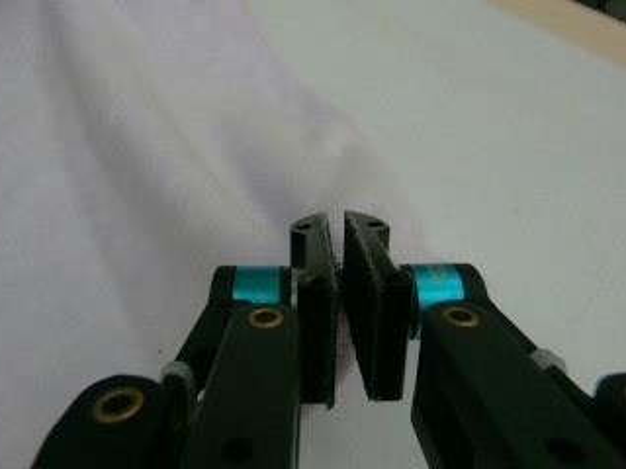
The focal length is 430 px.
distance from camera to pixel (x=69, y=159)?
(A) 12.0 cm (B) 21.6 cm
(B) 21.6 cm
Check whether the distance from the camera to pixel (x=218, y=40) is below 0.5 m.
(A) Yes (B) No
(A) Yes
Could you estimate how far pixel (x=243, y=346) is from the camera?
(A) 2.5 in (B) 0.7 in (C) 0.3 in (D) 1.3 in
(A) 2.5 in
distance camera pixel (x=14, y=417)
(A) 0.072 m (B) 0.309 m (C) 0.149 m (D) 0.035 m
(C) 0.149 m
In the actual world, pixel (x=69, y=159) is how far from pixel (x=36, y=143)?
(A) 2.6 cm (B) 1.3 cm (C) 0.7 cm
(A) 2.6 cm
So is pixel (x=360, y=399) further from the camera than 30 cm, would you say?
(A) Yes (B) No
(B) No
